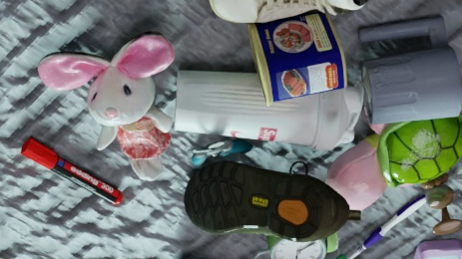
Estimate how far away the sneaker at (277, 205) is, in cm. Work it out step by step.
Opposite edges: (183, 194), (351, 210)
True size parallel to the image plane ≈ 21.5 cm
Apparent size = √((351 − 183)² + (210 − 194)²) = 169 px
Focal length ≈ 920 px
Depth = focal length × true size / apparent size = 920 × 21.5 / 169 = 117.0 cm
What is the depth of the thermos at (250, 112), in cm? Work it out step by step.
Opposite edges: (175, 96), (358, 121)
True size parallel to the image plane ≈ 22.2 cm
Apparent size = √((358 − 175)² + (121 − 96)²) = 185 px
Depth = focal length × true size / apparent size = 920 × 22.2 / 185 = 110.4 cm
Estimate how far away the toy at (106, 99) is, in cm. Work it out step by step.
Opposite edges: (143, 34), (143, 181)
True size parallel to the image plane ≈ 17.3 cm
Apparent size = 181 − 34 = 147 px
Depth = focal length × true size / apparent size = 920 × 17.3 / 147 = 108.3 cm
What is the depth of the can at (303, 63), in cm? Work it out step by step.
Opposite edges: (255, 67), (343, 48)
True size parallel to the image plane ≈ 10.1 cm
Apparent size = √((343 − 255)² + (67 − 48)²) = 90 px
Depth = focal length × true size / apparent size = 920 × 10.1 / 90 = 103.2 cm
